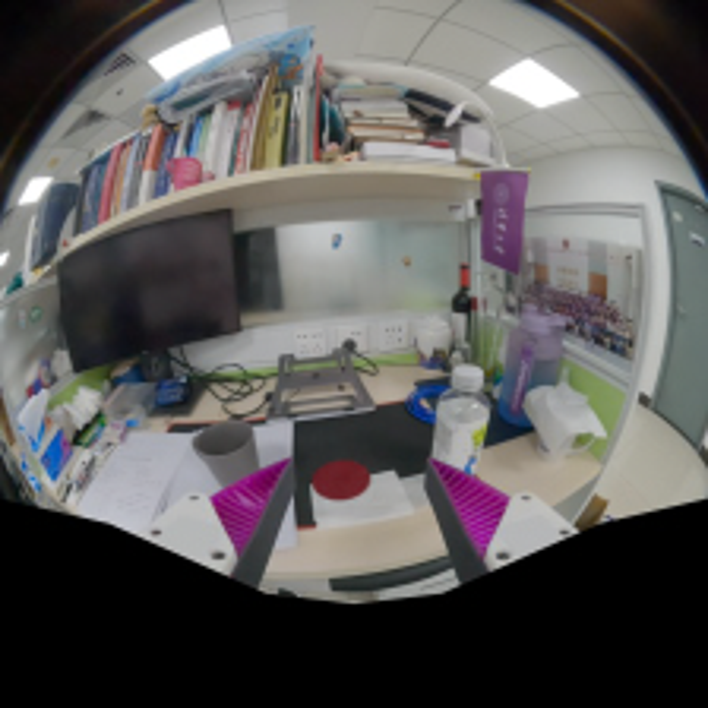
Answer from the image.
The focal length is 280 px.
Q1. Let me know whether the round red-topped container near (342,485) is farther from the camera than 500 millimetres.
A1. No.

Q2. What depth does the camera see the white plastic bottle near (463,425) at? Tell me briefly.
A2. Somewhere near 298 millimetres.

Q3. What depth does the camera see the point at (387,317) at? Tell me briefly.
A3. It's about 766 millimetres away.

Q4. What's the camera depth reading for the point at (399,548)? Tell me briefly.
A4. About 266 millimetres from the camera.

Q5. Which one's further back, the point at (384,320) or the point at (222,551)? Tell me briefly.
A5. My answer is the point at (384,320).

Q6. Taking 200 millimetres as the threshold, is the point at (213,491) beyond it from the camera?
A6. Yes.

Q7. Depth estimate for the point at (469,371), please. Tell me briefly.
A7. Approximately 305 millimetres.

